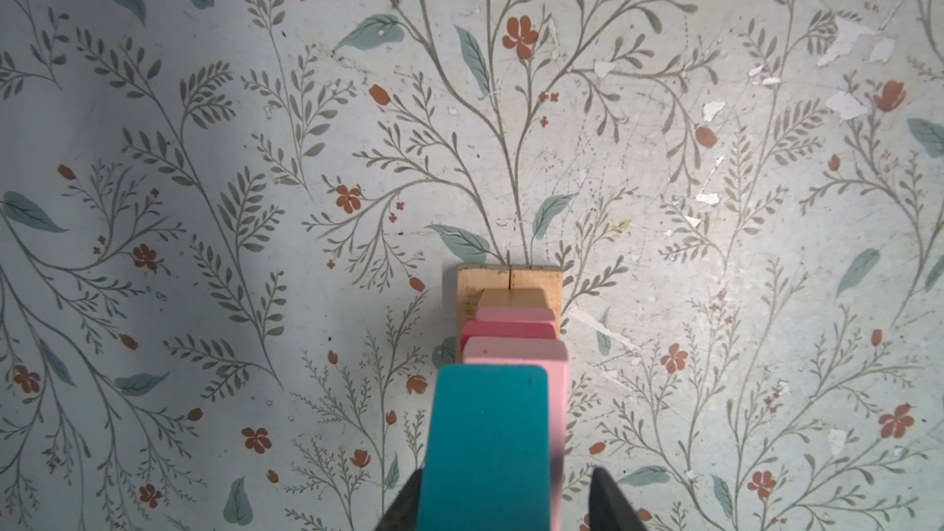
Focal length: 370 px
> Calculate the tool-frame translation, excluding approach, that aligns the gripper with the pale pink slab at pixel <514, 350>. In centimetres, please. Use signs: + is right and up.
(0.3, 2.5)
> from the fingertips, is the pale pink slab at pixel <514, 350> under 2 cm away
No
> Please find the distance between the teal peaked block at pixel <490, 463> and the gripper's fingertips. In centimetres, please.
1.7
